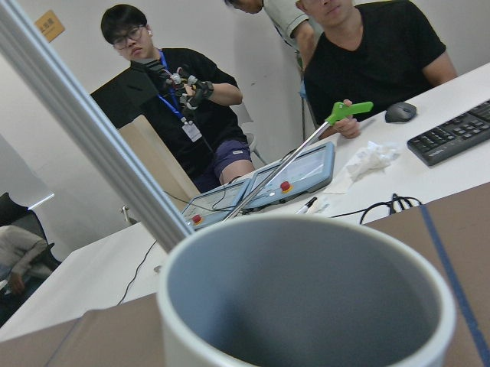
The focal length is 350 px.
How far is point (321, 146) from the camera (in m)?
1.111
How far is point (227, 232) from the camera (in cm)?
13.7
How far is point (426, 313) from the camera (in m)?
0.111
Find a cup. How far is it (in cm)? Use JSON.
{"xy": [261, 290], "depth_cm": 14.9}
